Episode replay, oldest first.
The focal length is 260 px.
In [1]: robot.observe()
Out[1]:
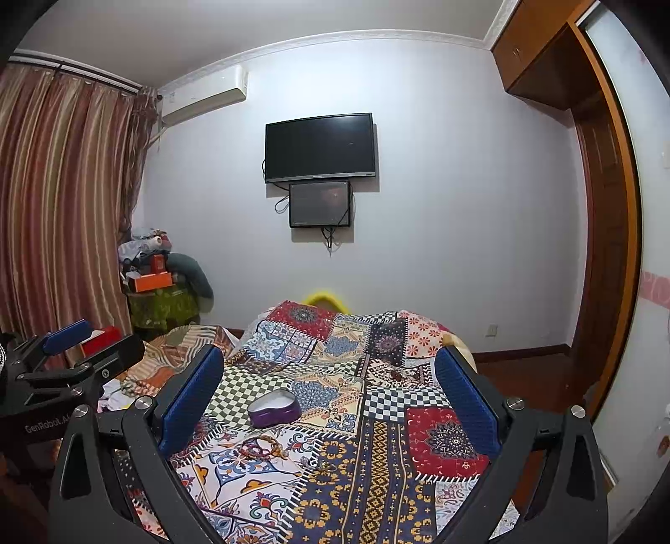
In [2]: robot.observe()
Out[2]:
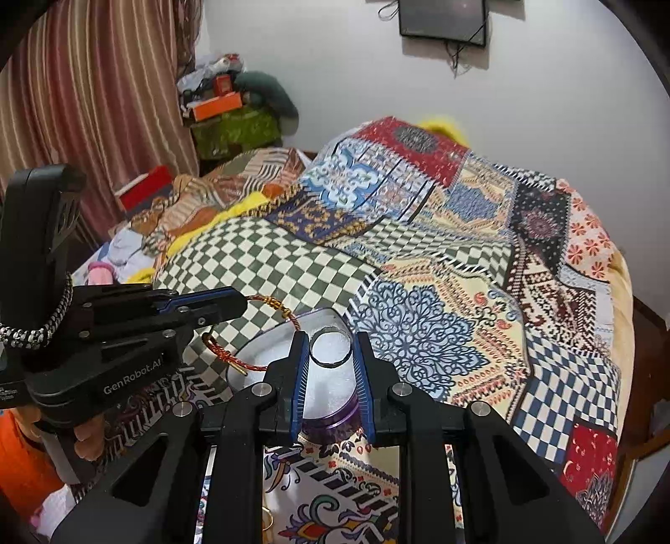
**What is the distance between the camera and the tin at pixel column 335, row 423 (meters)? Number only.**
0.13

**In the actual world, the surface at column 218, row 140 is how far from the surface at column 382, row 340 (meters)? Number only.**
1.55

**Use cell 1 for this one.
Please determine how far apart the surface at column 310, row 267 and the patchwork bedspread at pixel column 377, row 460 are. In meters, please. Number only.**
1.46

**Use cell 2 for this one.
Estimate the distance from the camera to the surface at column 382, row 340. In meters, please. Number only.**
0.21

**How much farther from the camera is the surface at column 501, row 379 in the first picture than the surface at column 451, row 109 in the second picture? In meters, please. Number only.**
0.44

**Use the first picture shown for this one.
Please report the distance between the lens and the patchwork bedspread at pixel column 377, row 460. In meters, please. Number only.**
0.32

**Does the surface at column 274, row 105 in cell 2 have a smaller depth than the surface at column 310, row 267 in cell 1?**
yes

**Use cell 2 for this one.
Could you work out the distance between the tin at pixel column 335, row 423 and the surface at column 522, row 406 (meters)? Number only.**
0.15

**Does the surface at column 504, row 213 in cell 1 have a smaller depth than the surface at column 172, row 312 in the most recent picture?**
no

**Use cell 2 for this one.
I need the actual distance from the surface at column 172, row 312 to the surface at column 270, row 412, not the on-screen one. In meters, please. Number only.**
0.09

